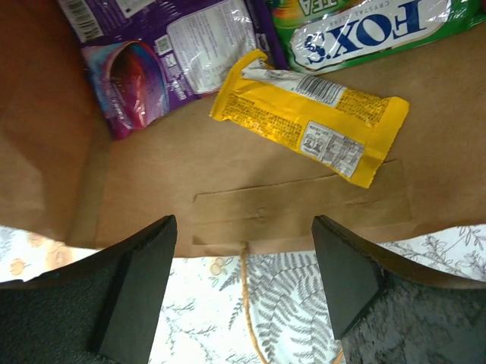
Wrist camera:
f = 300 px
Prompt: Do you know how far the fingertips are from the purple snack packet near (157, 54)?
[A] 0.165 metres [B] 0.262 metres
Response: A

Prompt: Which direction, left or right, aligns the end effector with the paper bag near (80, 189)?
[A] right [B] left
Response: B

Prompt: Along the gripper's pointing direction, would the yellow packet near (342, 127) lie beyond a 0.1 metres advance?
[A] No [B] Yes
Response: A

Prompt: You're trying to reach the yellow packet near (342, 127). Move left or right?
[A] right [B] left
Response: A

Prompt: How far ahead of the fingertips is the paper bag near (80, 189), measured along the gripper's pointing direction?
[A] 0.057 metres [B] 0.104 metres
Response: A

